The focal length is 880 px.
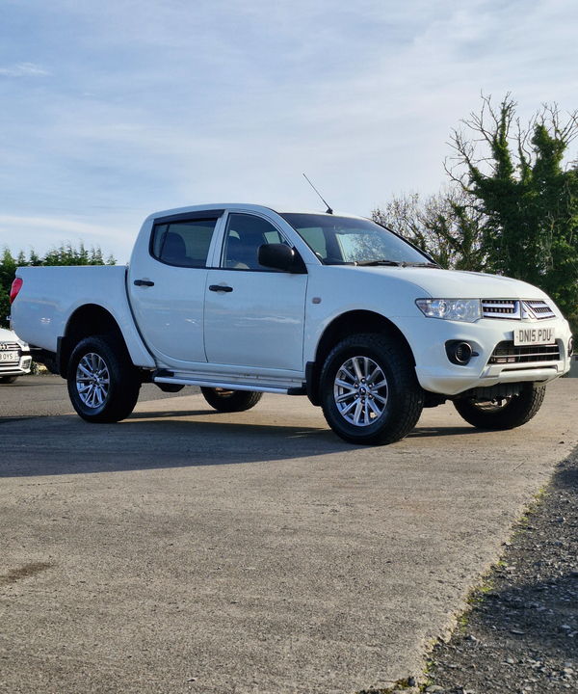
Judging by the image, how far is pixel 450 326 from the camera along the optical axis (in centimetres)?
684

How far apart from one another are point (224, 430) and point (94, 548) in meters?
4.70

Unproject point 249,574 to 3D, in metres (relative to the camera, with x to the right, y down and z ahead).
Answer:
(-0.16, 0.93, 3.58)

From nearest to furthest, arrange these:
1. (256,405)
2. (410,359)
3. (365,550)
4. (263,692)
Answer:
(263,692)
(365,550)
(410,359)
(256,405)

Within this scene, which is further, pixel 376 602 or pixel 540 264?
pixel 540 264

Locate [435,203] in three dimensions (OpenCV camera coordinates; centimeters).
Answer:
(786, -765, 4700)

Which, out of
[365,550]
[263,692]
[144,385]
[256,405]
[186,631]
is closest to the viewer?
[263,692]

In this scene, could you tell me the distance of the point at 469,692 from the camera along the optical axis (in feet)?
8.18

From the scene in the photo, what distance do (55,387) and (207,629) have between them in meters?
12.9

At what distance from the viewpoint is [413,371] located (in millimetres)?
7059

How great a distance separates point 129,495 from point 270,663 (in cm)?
275

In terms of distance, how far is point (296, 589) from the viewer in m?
3.39

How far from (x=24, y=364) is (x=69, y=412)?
20.6ft

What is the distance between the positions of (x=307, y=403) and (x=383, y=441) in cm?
497

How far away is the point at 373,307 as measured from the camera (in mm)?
7137

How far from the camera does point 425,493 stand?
206 inches

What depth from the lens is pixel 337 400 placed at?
24.2ft

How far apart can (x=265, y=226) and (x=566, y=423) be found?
371cm

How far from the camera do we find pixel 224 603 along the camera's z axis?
3221 millimetres

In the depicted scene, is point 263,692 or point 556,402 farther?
point 556,402

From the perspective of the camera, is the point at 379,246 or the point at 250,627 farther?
the point at 379,246

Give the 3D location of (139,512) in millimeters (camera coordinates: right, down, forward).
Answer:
(-820, 904, 4809)

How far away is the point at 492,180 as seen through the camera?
40375 mm
